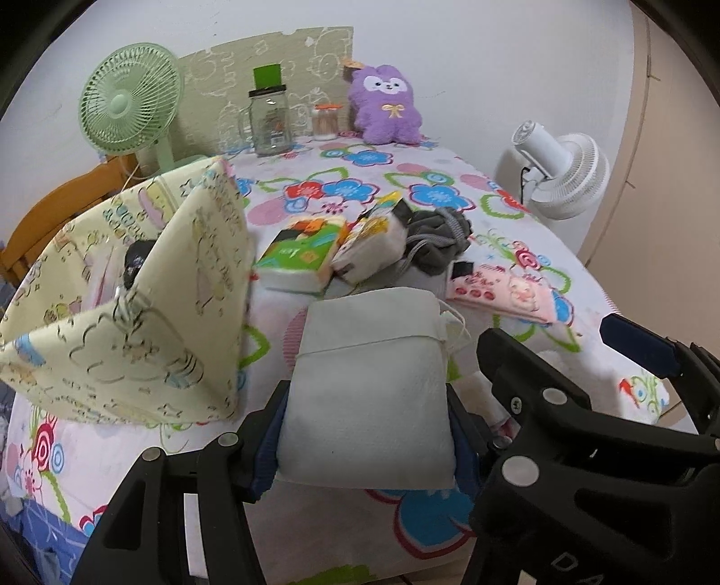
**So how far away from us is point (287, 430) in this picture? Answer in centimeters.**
About 9.0 centimeters.

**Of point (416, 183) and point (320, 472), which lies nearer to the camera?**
That would be point (320, 472).

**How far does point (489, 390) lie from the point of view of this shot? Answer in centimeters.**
I'd say 14.4 centimeters.

